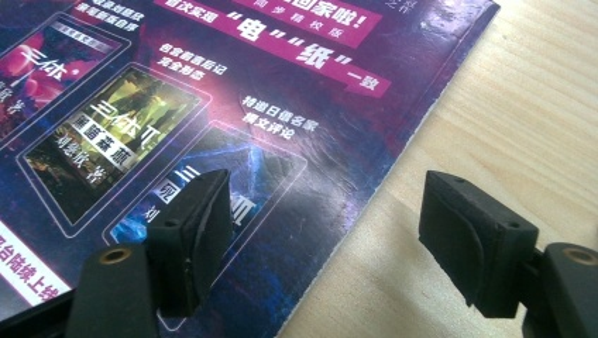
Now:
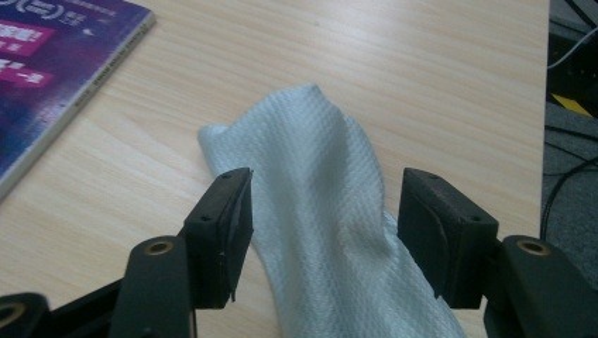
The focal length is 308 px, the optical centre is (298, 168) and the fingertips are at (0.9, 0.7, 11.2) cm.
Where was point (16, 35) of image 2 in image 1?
[335, 16]
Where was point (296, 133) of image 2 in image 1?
out of view
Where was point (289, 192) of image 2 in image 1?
out of view
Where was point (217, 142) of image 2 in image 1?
out of view
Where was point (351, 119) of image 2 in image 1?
out of view
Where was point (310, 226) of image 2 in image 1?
out of view
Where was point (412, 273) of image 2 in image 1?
out of view
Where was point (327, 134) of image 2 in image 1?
out of view
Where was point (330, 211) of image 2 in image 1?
out of view
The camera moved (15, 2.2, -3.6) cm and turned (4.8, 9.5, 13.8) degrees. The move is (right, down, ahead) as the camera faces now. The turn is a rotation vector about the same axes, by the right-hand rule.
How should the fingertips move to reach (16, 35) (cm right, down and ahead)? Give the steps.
Same point in image 1: (335, 16)
Lens distortion: small
Without the rotation = (335, 16) rotated by (-4.8, -9.5, -13.8) degrees = (251, 48)
Shift in x = 251 - 16 = 235 px
Pixels from centre = 251 - 298 = -47 px
Depth = (focal length * move right - pixels from centre * move ahead) / shift = (308 * 15 - (-47) * (-3.6)) / 235 = (4620 - 169.2) / 235 = 4450.8 / 235 = 18.9 cm
Right of the camera: about -17.5 cm
Down from the camera: about -8.2 cm
From the fingertips = (right, down, depth) - fingertips = (-17.5, -8.2, 18.9) - (0.9, 0.7, 11.2) = (-18.4, -8.9, 7.7) cm
Would closing now pinch that exact spot? no
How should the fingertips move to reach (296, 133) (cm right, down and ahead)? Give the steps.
Same point in image 1: out of view, so can't triangulate
Depth by eye: about 14.7 cm
Right of the camera = (x - centre x) * depth / focal length = (296 - 298) * 14.7 / 308 = -0.1 cm
Down from the camera = (y - centre y) * depth / focal length = (133 - 168) * 14.7 / 308 = -1.7 cm
From the fingertips = (right, down, depth) - fingertips = (-0.1, -1.7, 14.7) - (0.9, 0.7, 11.2) = (-1.0, -2.4, 3.5) cm
Would closing now pinch that exact spot? no
